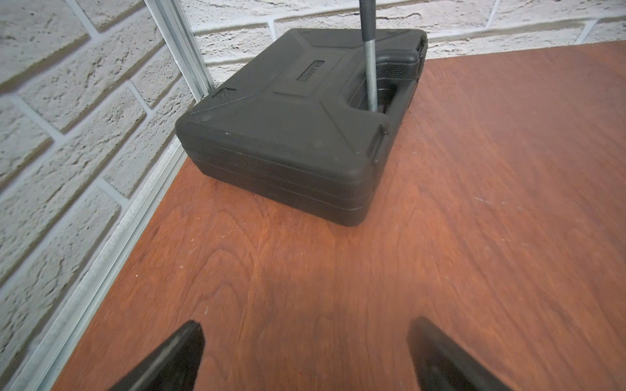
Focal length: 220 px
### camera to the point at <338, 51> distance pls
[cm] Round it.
Roughly 24 cm

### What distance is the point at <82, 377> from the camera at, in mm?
Roughly 156 mm

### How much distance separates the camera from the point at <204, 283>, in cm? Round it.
Roughly 18 cm

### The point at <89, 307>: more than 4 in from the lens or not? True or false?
True

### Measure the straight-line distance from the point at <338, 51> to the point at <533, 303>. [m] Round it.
Roughly 0.26 m

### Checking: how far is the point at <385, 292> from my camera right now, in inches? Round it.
Roughly 6 in

